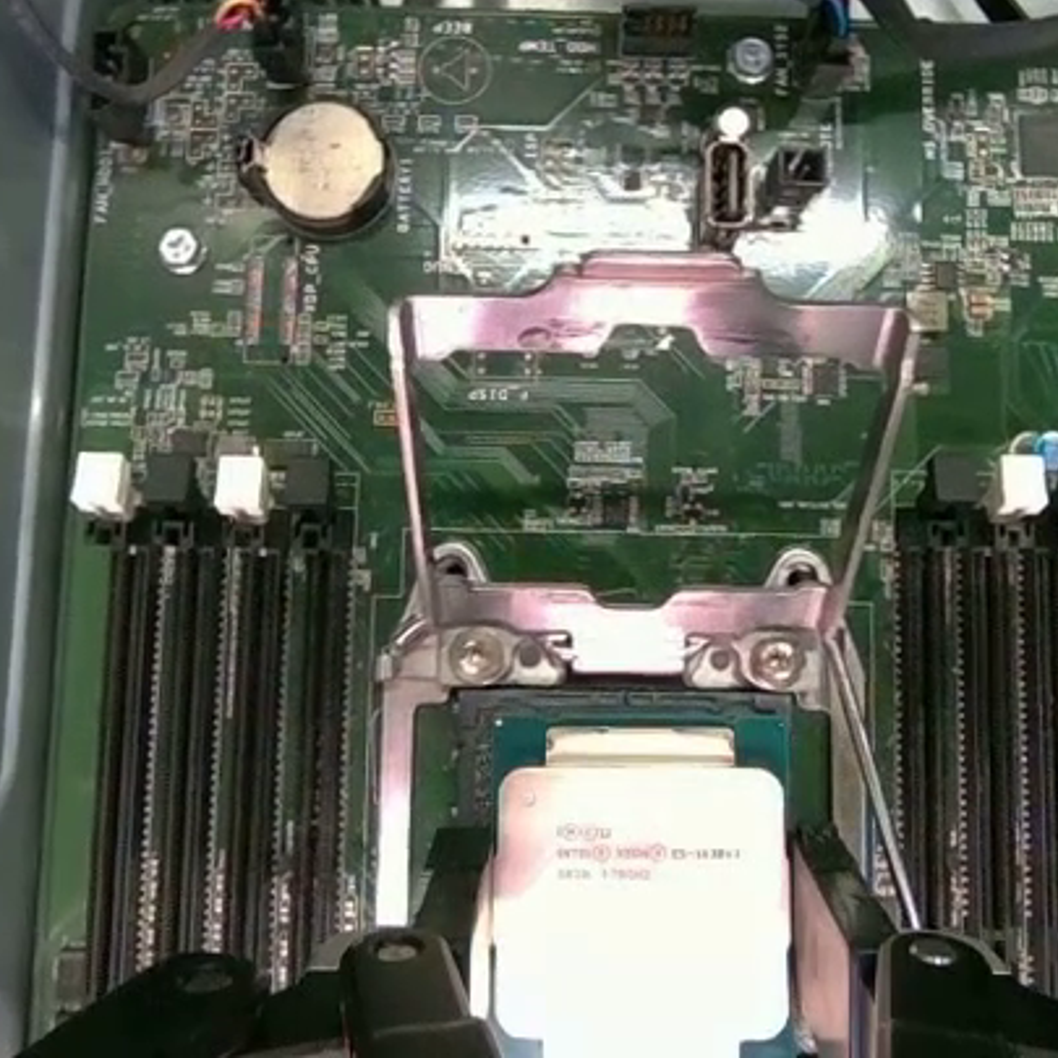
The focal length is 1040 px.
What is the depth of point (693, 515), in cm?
16.8
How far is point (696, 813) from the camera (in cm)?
15.3
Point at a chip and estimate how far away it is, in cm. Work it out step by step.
Position in the image: (1048, 131)
Endpoints: (1051, 111), (1051, 178)
Span in the image = 178 - 111 = 67 px
Actual span ~ 1.2 cm
Distance from the camera = focal length * actual span / span in the image = 1040 * 1.2 / 67 = 18.6 cm
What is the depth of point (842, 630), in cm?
16.5
